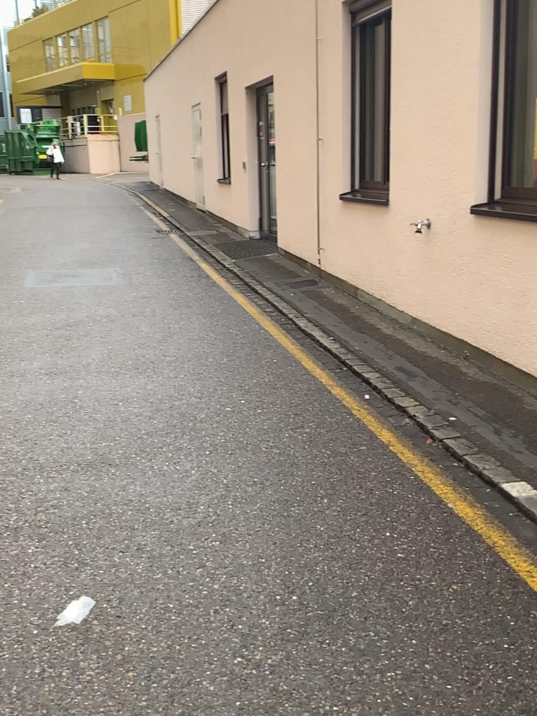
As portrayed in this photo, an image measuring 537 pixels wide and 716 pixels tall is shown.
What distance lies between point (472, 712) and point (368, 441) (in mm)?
1950

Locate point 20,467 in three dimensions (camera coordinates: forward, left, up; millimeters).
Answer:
(3734, 1181, -521)

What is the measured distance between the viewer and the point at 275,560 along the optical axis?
3002 mm

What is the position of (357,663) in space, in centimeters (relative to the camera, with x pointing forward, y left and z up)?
(245, -27, -92)

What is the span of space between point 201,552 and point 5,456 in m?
1.33

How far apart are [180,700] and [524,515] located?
1721 millimetres

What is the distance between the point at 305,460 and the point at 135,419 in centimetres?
102

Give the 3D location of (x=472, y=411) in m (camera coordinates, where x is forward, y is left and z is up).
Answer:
(4.45, -1.13, -0.30)

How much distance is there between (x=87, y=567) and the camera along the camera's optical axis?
2919mm

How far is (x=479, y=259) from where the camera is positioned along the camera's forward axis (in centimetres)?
491

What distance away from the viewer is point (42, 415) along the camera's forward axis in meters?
4.33

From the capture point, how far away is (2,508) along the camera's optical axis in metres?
3.35

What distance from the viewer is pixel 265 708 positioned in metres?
2.25

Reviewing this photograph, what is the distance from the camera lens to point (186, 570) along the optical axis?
9.55ft

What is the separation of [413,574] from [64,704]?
1309 mm

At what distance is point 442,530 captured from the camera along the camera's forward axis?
326 cm

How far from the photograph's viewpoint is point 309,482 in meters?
3.67
